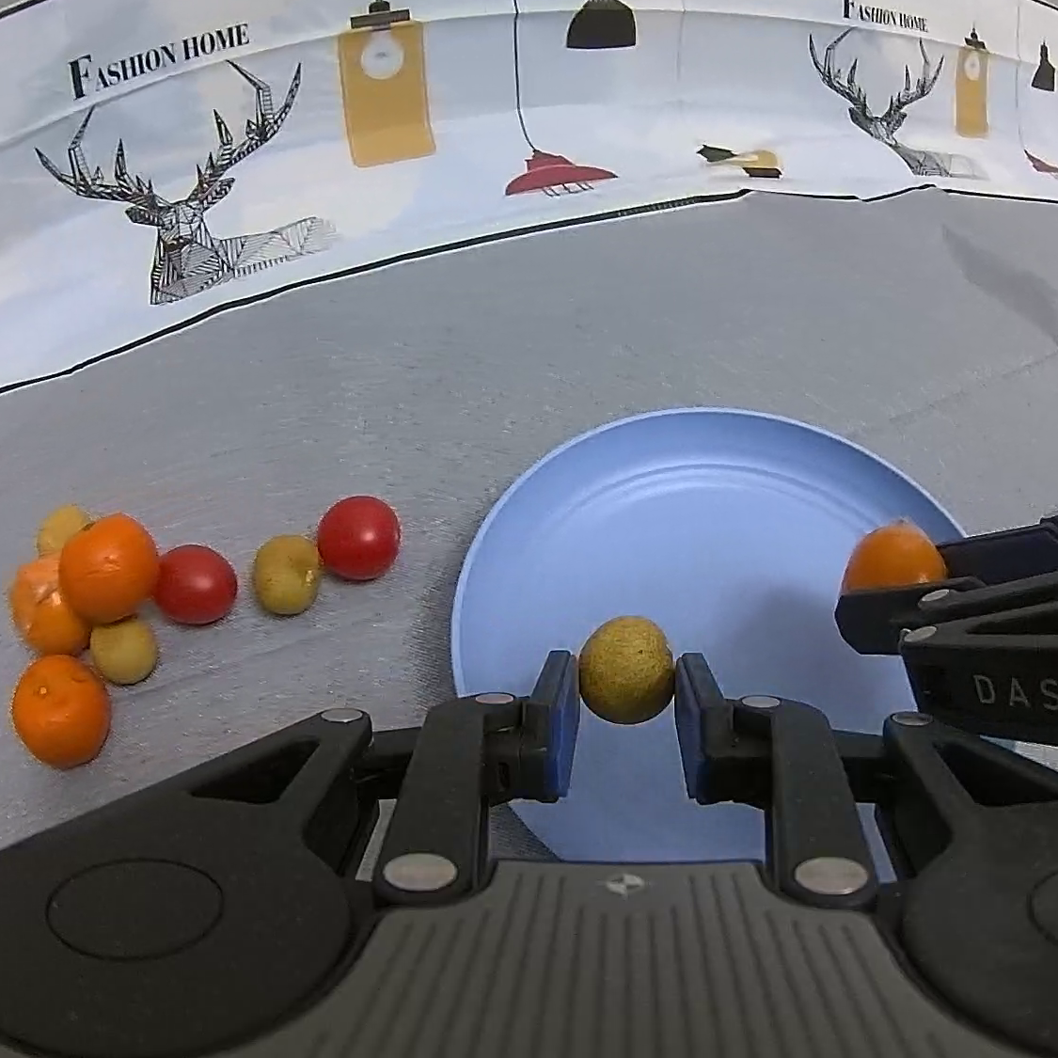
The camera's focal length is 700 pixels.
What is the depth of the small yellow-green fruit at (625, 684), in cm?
15.4
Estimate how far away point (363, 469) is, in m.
0.277
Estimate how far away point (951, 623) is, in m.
0.127
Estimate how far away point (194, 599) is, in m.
0.210
